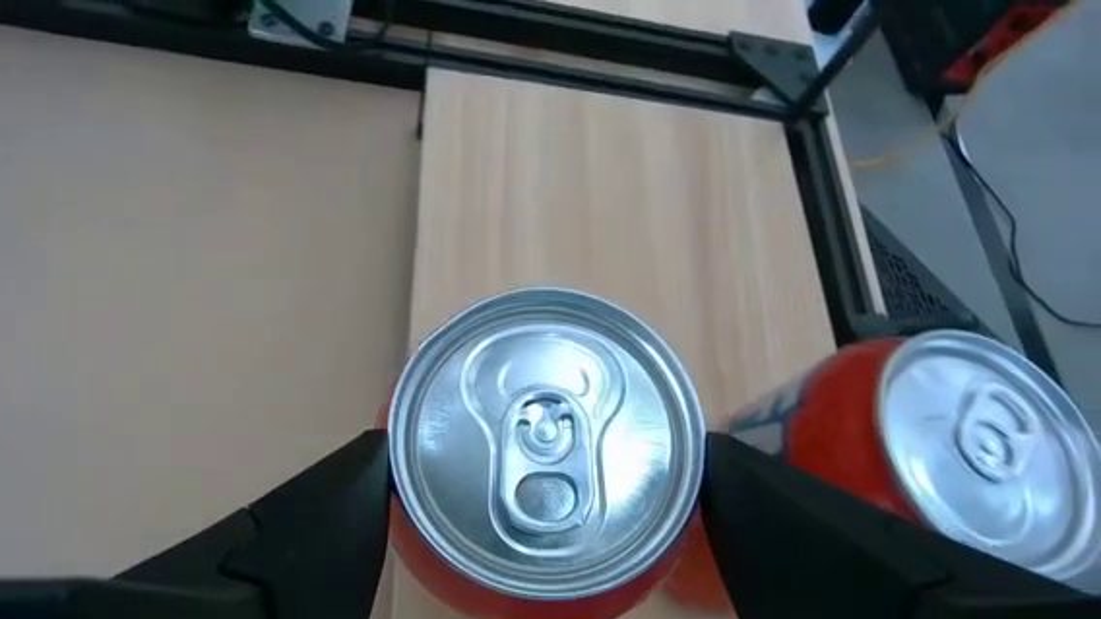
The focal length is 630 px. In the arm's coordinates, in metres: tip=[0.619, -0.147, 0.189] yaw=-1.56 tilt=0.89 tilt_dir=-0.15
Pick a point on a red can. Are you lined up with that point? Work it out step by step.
Red can: pixel (543, 466)
Spot straight below the gripper: (551, 460)
Error right in the image ≈ -0.004 m
Error up in the image ≈ -0.004 m
Image right, in the arm's axes = (cos(yaw), sin(yaw)) = (cos(-1.56), sin(-1.56)) = (0.011, -1.000)
Image up, in the arm's axes = (-sin(yaw), cos(yaw)) = (1.000, 0.011)
Move = error right * image right + error up * image up = -0.004 * (0.011, -1.000) + (-0.004) * (1.000, 0.011) = (-0.004, 0.004) m
New position = tip + move = (0.619, -0.147) + (-0.004, 0.004) = (0.615, -0.143) m
Distance to move = sqrt((-0.004)^2 + 0.004^2) = 0.006 m
Lined up (within 0.02 m)? 0.006 < 0.02, so yes
